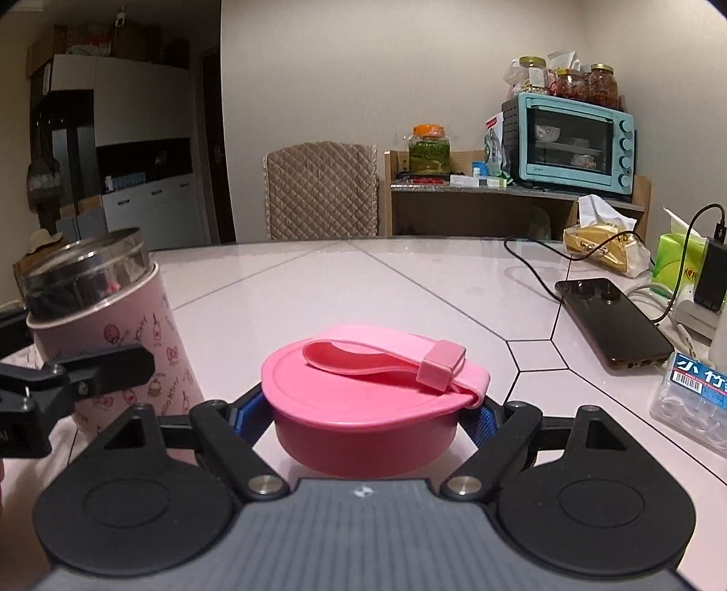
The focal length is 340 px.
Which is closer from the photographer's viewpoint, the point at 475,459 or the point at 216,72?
the point at 475,459

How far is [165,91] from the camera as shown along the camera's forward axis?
6.483 ft

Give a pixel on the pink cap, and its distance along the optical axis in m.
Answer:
(368,400), 0.106 m

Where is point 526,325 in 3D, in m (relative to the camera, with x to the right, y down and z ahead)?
(0.147, 0.016, 0.284)

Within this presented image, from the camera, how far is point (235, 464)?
0.063 meters

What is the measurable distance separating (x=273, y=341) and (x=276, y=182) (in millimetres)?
1007

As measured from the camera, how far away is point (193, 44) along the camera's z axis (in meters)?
2.070

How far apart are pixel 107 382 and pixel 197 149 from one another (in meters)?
3.189

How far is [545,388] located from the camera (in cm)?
20.5

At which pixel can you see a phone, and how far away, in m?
[614,323], 0.244 m

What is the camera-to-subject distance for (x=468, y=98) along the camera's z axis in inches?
40.63

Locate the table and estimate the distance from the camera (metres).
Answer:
[409, 282], 0.390 metres

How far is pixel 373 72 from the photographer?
1.046 meters

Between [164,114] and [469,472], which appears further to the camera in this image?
[164,114]

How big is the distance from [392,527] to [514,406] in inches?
2.66

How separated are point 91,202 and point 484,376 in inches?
99.83

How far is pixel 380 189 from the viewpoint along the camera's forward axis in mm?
1241

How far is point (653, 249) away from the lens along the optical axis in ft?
2.468

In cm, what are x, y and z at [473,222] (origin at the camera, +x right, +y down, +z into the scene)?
(38.5, -29.9, 113.3)

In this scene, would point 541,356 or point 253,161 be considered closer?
point 541,356
